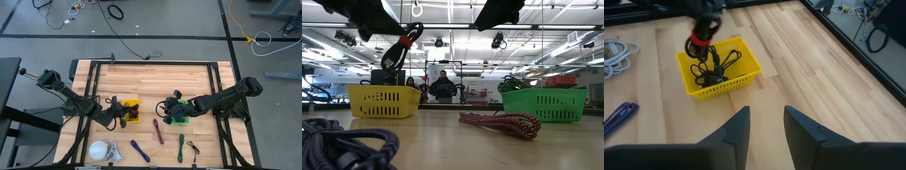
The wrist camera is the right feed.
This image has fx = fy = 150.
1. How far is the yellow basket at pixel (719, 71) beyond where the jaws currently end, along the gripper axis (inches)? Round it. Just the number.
9
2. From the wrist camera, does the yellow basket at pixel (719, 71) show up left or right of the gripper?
left
